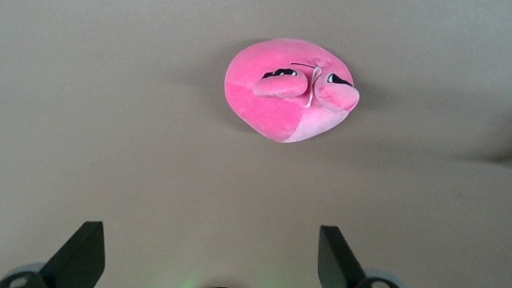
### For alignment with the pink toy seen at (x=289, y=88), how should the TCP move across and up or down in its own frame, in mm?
71 millimetres right, 66 millimetres up

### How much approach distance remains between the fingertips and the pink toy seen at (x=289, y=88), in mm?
249 millimetres

